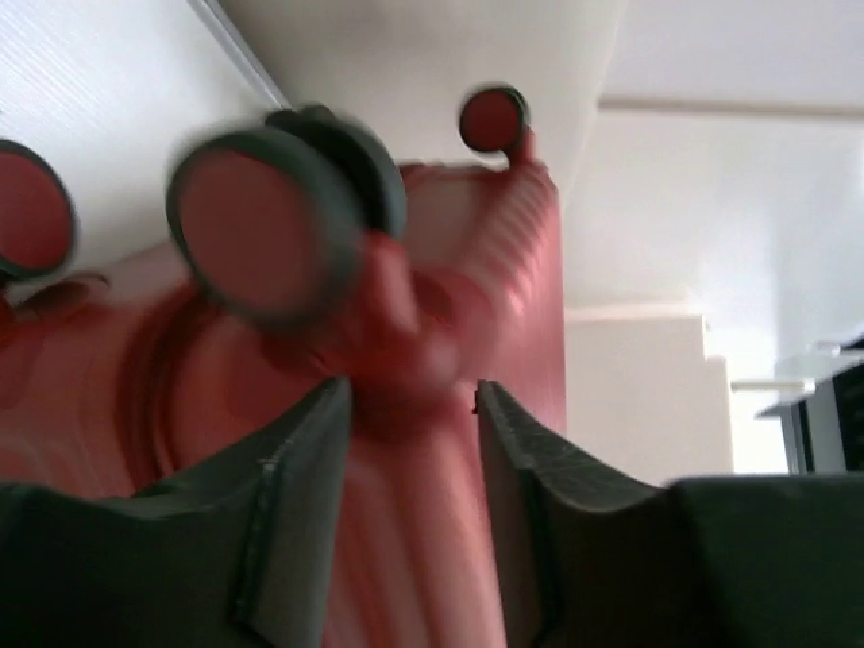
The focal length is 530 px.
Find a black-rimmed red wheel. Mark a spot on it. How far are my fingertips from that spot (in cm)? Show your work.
Where the fingertips would meet: at (415, 389), depth ≈ 14.9 cm
Black-rimmed red wheel: at (37, 215), depth ≈ 21.5 cm
Forward = object depth - fingertip depth = 21.5 - 14.9 = 6.6 cm
Right of the fingertips ≈ -15.8 cm
Down from the fingertips ≈ -6.4 cm
Distance = sqrt(forward^2 + right^2 + down^2) = sqrt(6.6^2 + (-15.8)^2 + (-6.4)^2) = 18.3 cm
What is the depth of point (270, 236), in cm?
16.4
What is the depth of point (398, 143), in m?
0.61
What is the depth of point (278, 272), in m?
0.17
